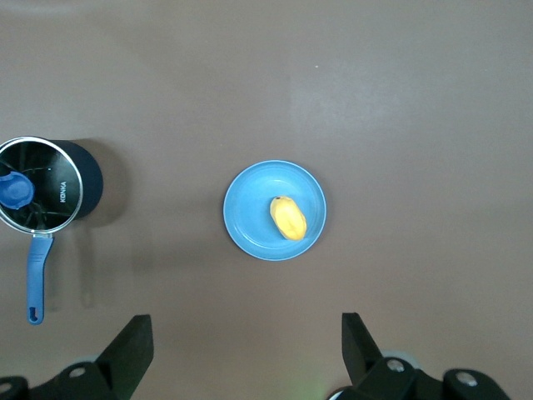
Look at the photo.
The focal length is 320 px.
range to the potato: 59.1 cm
width across the potato: 5.2 cm
longest side of the potato: 9.0 cm
